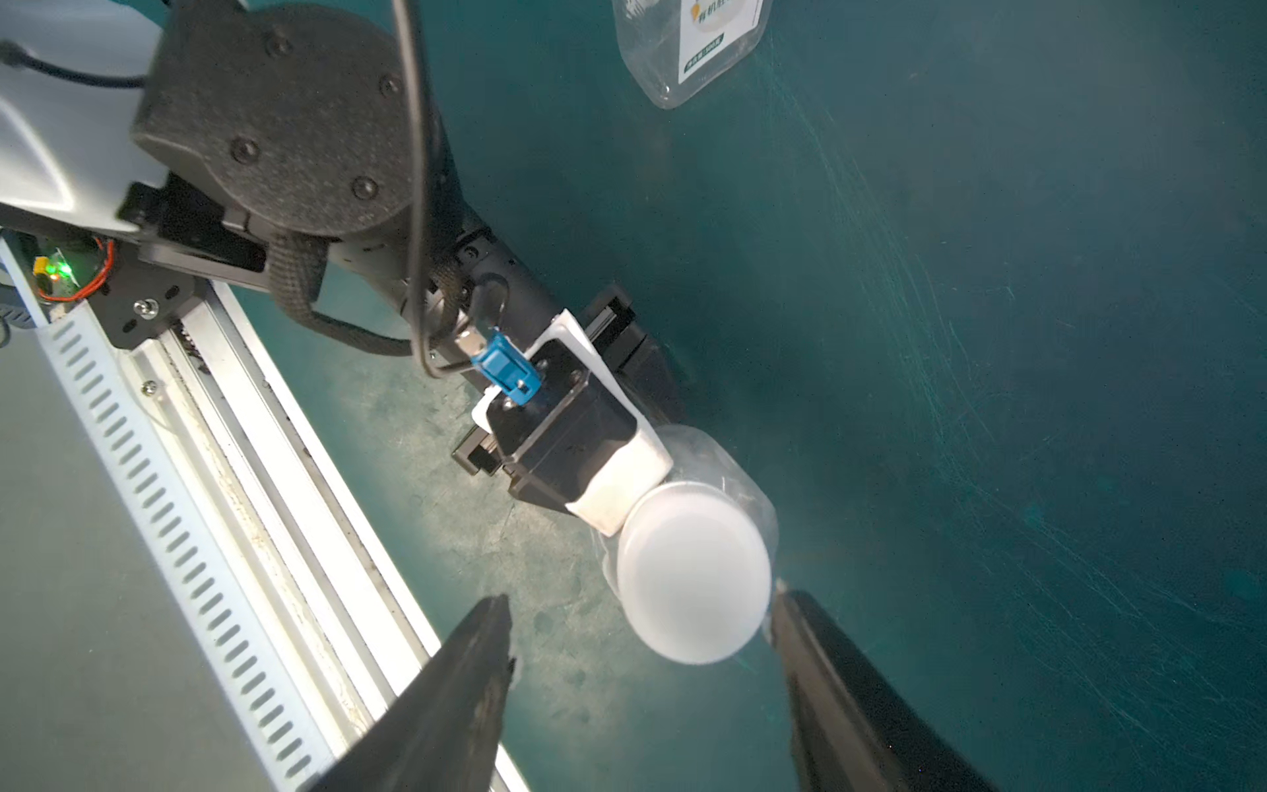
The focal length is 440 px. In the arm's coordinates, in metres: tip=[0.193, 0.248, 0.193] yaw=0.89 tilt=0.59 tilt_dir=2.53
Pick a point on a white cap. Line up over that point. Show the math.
White cap: at (693, 559)
Going straight down, the gripper lands at: (641, 587)
Offset right in the picture ~ 0.014 m
Offset up in the picture ~ 0.006 m
Picture right, in the arm's axes = (cos(yaw), sin(yaw)) = (cos(0.89), sin(0.89)) = (0.629, 0.777)
Picture up, in the arm's axes = (-sin(yaw), cos(yaw)) = (-0.777, 0.629)
Move = offset right * picture right + offset up * picture up = 0.014 * (0.629, 0.777) + 0.006 * (-0.777, 0.629) = (0.004, 0.015) m
Goal = tip + move = (0.193, 0.248) + (0.004, 0.015) = (0.197, 0.263) m
Length of the move = sqrt(0.004**2 + 0.015**2) = 0.016 m
Lined up already (within 0.02 m)? 0.016 < 0.02, so yes
